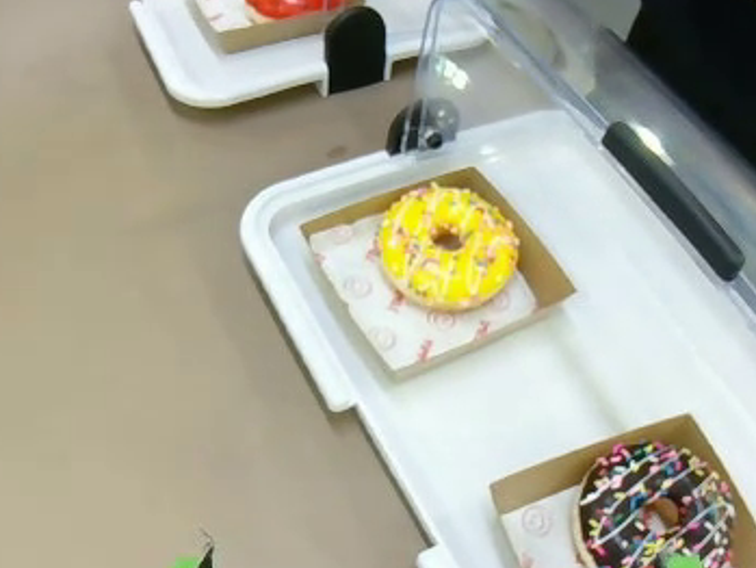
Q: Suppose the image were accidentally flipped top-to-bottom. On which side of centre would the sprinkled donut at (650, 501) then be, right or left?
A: right
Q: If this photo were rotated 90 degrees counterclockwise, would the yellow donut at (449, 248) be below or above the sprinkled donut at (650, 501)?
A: below
